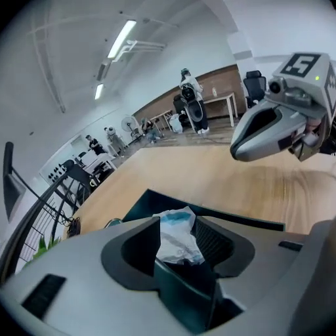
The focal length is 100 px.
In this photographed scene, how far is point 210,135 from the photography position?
213.9 cm

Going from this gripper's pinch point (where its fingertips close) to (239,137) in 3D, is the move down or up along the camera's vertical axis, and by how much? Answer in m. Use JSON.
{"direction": "up", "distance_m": 0.093}

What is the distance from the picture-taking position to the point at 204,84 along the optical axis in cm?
224.4

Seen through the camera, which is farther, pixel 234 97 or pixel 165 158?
pixel 234 97

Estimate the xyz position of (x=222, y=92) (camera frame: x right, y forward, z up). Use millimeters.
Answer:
(1463, 2102, 2154)

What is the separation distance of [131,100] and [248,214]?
18.862ft

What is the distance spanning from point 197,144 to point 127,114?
4.907m

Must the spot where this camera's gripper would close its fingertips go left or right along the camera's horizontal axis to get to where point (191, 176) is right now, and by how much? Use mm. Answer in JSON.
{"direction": "right", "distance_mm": 47}

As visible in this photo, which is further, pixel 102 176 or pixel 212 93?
pixel 212 93

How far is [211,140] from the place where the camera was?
193.8 centimetres

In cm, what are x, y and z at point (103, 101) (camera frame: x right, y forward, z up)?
(-333.7, 413.9, 329.7)

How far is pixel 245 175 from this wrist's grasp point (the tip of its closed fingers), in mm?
187

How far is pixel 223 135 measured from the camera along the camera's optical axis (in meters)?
1.868

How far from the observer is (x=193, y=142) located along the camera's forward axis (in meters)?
2.254

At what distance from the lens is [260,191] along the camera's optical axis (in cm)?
14.7

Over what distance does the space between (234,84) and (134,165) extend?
310.3cm

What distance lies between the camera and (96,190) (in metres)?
0.582

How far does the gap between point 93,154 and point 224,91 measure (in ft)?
12.232

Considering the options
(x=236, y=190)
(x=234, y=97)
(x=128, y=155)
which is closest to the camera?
(x=236, y=190)

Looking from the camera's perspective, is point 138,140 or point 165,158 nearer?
point 165,158

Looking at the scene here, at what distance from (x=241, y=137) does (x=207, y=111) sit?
348.2cm

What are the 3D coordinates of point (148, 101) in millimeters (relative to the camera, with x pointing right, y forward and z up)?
(-904, 3859, 2849)

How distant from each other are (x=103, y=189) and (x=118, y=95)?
19.987 feet

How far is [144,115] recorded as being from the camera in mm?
4752

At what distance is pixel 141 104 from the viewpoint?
4183 mm

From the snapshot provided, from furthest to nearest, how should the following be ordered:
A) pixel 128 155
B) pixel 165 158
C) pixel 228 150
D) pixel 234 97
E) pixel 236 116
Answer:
pixel 128 155, pixel 236 116, pixel 234 97, pixel 165 158, pixel 228 150

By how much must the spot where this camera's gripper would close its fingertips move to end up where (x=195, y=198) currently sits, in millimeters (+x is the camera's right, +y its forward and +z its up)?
(42, 115, -20)
